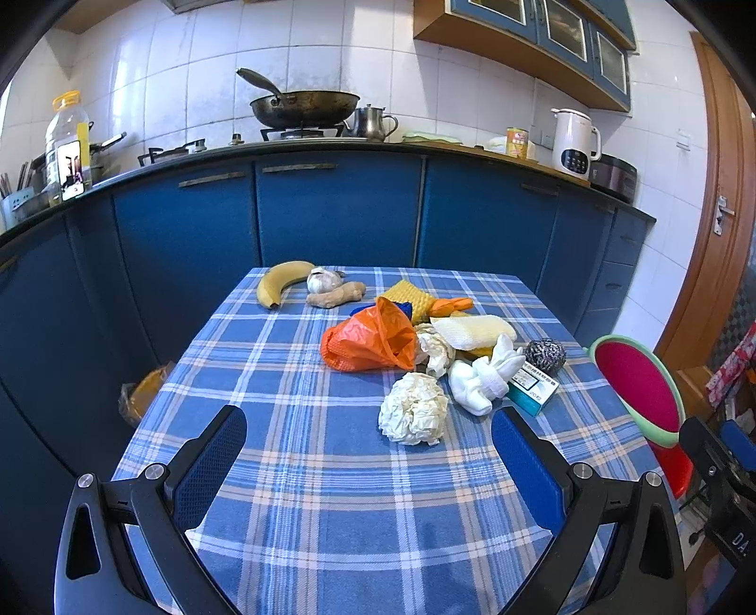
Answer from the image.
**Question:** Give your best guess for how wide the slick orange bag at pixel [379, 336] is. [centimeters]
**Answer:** About 6.3 cm.

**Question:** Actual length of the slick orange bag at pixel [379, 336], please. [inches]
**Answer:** About 3.7 in.

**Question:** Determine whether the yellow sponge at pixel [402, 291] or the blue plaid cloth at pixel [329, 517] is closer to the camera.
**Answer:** The blue plaid cloth.

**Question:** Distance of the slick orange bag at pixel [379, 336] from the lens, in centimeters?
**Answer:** About 27.4 cm.

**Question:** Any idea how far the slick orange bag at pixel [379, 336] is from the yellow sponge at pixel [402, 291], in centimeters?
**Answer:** About 14.2 cm.

